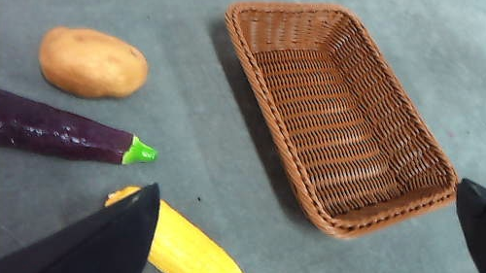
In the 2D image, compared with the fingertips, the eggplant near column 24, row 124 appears higher.
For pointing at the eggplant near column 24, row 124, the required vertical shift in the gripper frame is down.
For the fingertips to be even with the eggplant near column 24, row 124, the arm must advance 21.6 centimetres.
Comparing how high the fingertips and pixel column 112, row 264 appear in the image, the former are higher.
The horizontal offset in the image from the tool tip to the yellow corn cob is 9.7 centimetres to the left.
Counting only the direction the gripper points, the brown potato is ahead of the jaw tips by 27.0 centimetres.
